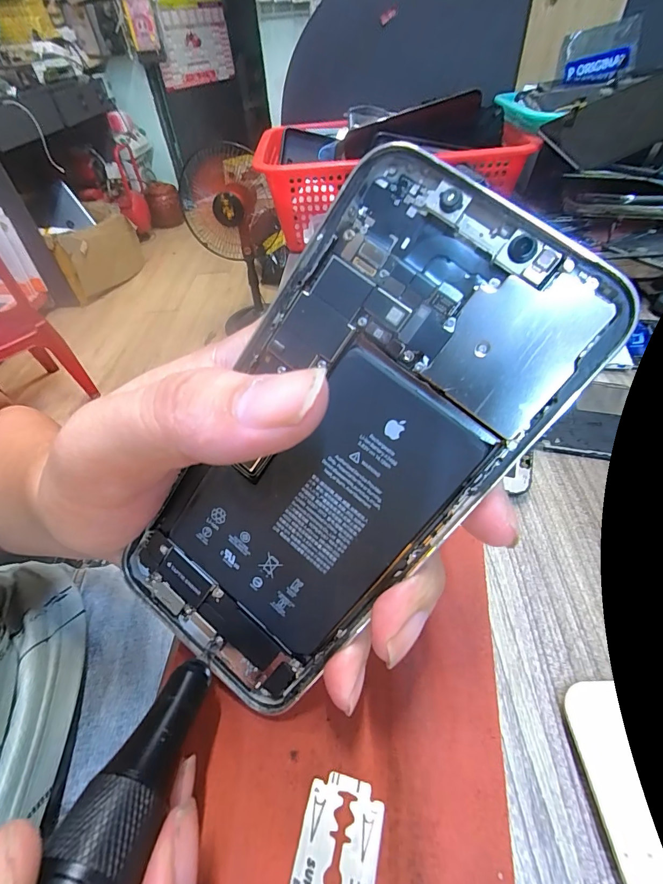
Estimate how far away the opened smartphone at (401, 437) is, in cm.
11.5
